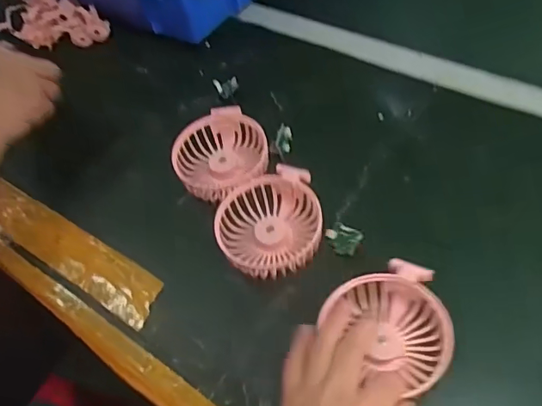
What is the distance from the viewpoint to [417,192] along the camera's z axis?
472mm

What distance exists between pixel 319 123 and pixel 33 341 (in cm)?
48.6

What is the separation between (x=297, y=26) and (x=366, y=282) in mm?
359

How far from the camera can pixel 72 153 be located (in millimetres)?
553

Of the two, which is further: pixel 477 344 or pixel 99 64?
pixel 99 64

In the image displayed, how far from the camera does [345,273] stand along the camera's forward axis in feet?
1.393

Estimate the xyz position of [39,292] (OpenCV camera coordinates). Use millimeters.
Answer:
(-203, 78, 464)

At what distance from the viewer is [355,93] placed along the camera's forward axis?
21.62 inches

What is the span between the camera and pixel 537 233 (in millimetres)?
421

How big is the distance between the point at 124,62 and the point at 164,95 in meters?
0.079

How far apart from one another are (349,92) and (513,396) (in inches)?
12.69

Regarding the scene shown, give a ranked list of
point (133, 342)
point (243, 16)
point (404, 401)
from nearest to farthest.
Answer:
point (404, 401) < point (133, 342) < point (243, 16)

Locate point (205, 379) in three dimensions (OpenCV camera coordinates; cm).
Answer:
(-5.1, 13.6, 40.8)

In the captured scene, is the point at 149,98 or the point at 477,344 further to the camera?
the point at 149,98

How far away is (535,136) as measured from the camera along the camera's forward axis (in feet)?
1.554

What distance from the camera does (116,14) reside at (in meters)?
0.666

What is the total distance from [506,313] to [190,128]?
0.322m

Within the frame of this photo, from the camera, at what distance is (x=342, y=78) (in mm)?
564

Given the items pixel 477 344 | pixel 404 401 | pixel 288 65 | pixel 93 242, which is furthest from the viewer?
pixel 288 65

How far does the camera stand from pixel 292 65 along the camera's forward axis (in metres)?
0.585

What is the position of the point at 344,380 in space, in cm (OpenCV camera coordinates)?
(4.7, 11.4, 34.1)

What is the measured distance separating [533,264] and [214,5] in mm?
440

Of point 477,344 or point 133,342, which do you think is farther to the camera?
point 133,342
